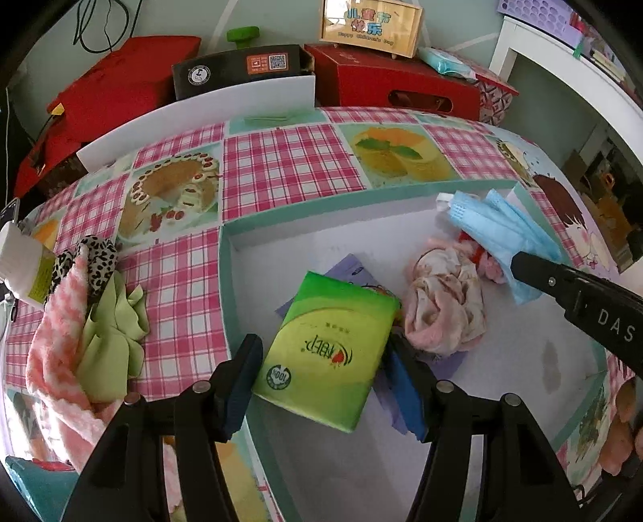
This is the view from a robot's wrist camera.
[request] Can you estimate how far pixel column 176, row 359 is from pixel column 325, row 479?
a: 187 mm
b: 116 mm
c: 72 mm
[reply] b: 116 mm
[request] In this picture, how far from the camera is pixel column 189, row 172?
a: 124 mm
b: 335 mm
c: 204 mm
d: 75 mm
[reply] c: 204 mm
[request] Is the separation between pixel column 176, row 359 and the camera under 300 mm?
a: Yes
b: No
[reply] a: Yes
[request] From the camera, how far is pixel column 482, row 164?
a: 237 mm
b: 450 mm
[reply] a: 237 mm
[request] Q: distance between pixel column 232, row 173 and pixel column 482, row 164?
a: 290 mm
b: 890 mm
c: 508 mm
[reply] a: 290 mm
